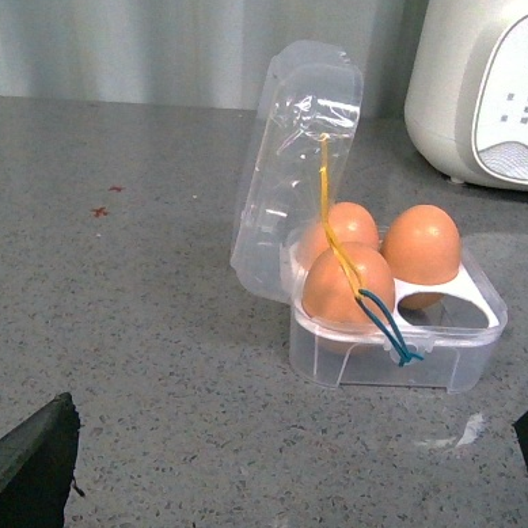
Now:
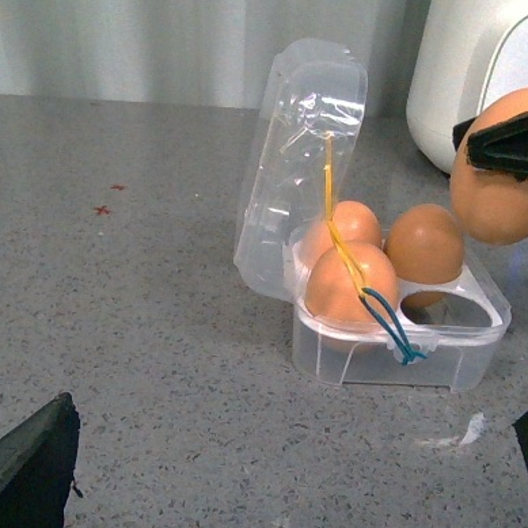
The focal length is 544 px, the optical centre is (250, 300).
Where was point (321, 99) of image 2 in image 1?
[316, 101]
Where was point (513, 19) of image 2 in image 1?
[511, 20]
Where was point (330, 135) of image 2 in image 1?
[326, 137]
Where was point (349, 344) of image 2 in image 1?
[346, 345]
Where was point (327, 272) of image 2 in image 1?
[324, 273]
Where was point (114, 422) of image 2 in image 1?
[111, 424]
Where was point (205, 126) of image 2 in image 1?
[204, 127]
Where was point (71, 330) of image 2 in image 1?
[68, 332]
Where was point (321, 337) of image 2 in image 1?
[317, 338]
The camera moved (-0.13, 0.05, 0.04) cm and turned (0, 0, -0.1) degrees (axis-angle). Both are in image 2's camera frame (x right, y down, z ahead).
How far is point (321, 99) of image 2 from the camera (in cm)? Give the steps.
In image 1: (316, 101)
Lens distortion: small
Corrected for the turn = (316, 101) rotated by (0, 0, 0.1) degrees = (316, 101)
Shift in x = 316 - 321 = -5 px, too small to triangulate
Depth ≈ 18.7 cm
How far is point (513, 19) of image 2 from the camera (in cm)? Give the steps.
In image 1: (511, 20)
Lens distortion: small
Corrected for the turn = (511, 20) rotated by (0, 0, 0.1) degrees = (511, 20)
Shift in x = 511 - 513 = -2 px, too small to triangulate
Depth ≈ 39.3 cm
